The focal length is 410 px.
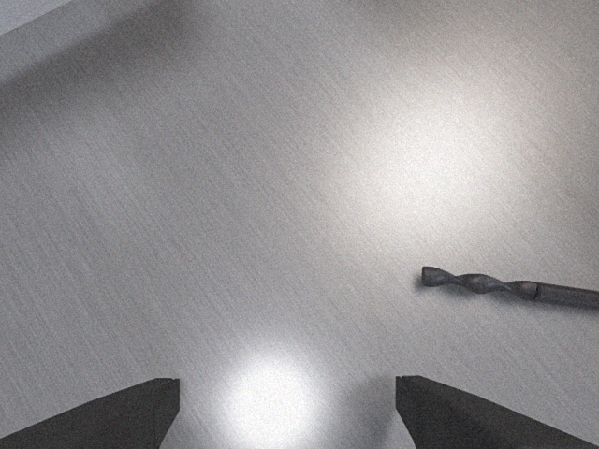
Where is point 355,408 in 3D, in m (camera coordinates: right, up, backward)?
(0.018, -0.058, -0.129)

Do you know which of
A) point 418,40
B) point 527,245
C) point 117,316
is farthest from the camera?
point 418,40

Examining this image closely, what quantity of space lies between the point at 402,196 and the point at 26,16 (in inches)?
6.55

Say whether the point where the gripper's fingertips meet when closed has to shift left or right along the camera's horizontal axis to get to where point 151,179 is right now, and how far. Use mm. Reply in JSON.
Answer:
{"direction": "left", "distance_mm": 51}

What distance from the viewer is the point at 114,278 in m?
0.13

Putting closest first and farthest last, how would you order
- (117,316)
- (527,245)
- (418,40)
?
(117,316)
(527,245)
(418,40)

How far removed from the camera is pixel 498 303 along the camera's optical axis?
147 mm

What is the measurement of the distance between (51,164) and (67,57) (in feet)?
0.16

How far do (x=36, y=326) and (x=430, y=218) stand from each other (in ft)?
0.46

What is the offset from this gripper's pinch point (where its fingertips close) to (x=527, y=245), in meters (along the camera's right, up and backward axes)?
(0.091, 0.042, -0.035)

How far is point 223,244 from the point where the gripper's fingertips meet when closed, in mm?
53

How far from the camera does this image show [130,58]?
0.16 metres

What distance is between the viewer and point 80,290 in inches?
5.16

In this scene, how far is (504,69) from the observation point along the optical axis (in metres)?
0.19

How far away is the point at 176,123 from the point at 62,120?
0.136ft

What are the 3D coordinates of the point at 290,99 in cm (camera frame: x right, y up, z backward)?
(-0.4, 5.1, -16.7)

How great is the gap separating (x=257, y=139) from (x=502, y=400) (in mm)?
126

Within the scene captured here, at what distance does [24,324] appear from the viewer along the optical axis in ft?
0.41

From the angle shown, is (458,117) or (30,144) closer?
(30,144)

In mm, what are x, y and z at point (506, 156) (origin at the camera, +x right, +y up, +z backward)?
(87, 28, -170)

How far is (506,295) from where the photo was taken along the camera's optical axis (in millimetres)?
148

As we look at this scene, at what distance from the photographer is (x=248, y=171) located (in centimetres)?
15.3

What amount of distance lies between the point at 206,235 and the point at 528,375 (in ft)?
0.40

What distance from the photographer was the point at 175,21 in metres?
0.17
